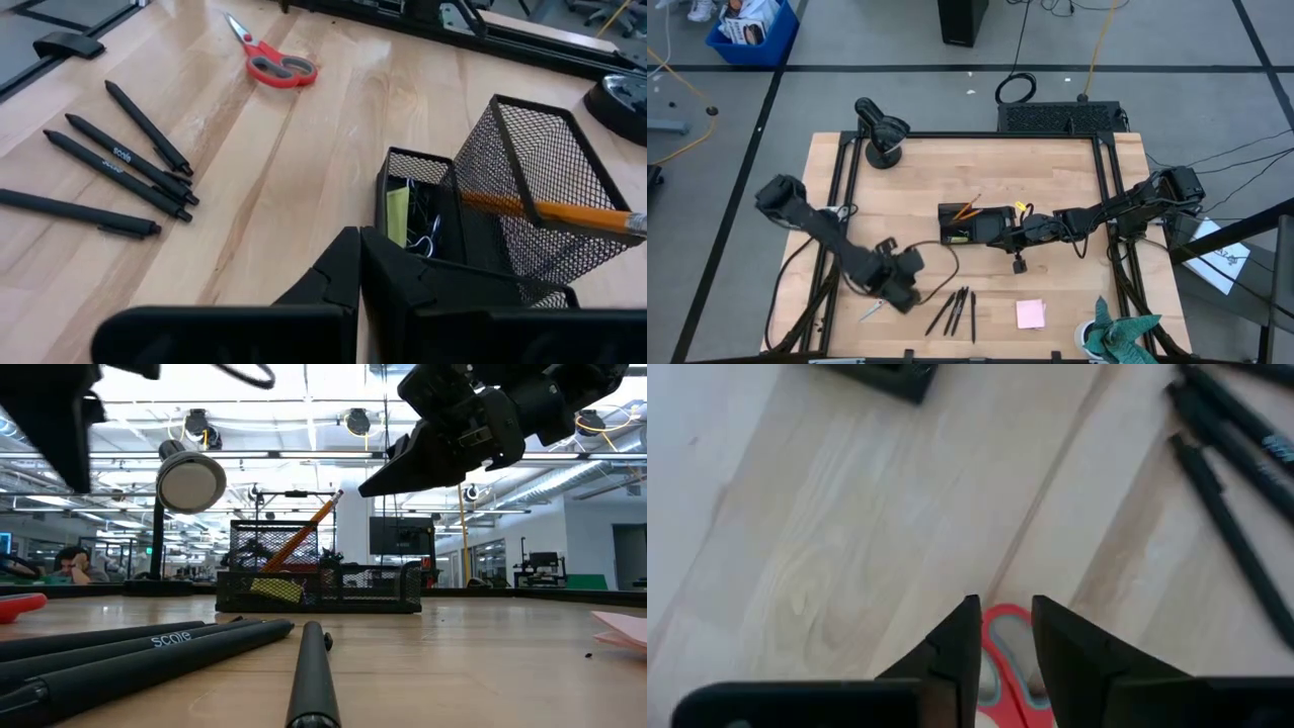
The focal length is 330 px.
- How much further along its pointing direction must the tool tip go to reach the level of the red-handled scissors at <1008, 675>? I need it in millimetres. Answer in a sentence.
- Along the tool axis, the red-handled scissors at <1008, 675> sits beyond the tool tip by 70 mm.
- L/R offset to the red-handled scissors at <1008, 675> from the tips? I need it in millimetres. Answer in a sentence.
- Measured sideways from the fingers, the position of the red-handled scissors at <1008, 675> is 12 mm to the right.
